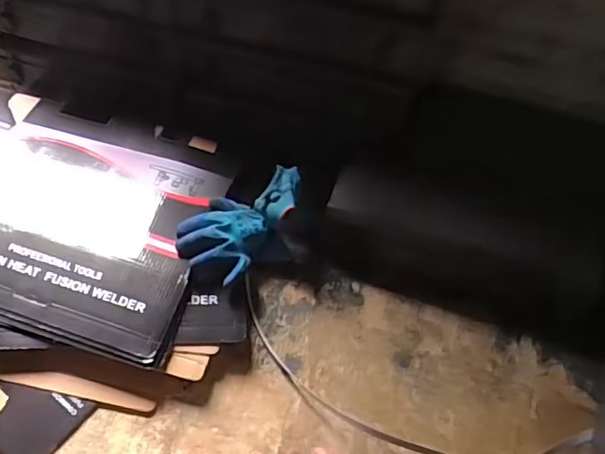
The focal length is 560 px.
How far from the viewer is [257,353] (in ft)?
2.292

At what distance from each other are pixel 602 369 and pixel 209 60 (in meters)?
0.631

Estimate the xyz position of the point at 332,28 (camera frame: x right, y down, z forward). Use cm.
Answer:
(3.3, -24.8, 74.1)

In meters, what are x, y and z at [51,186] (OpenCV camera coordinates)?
(-0.347, -0.057, 0.741)

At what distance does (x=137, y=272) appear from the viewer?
671 mm

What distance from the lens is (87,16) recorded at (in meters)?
0.822

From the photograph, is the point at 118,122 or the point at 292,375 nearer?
the point at 292,375

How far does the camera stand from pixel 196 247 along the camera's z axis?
2.260ft

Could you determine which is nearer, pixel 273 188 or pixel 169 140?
pixel 273 188

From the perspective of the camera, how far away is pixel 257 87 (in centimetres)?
79.6

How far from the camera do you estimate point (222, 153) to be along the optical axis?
0.818 meters

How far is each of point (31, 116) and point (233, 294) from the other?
426 mm

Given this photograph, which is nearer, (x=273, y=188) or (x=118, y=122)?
(x=273, y=188)

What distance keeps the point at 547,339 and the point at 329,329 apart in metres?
0.308

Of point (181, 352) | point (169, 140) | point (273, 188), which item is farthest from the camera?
point (169, 140)

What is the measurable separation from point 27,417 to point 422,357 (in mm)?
485

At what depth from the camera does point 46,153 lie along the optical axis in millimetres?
771

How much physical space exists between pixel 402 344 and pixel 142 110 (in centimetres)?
49.6

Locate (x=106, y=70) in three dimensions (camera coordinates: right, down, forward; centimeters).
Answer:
(-29.6, -23.5, 82.8)

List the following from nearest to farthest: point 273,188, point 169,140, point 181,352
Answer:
point 181,352 → point 273,188 → point 169,140

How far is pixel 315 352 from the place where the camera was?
2.330 feet

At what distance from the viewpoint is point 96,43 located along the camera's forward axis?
2.738 ft

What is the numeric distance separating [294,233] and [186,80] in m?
0.270
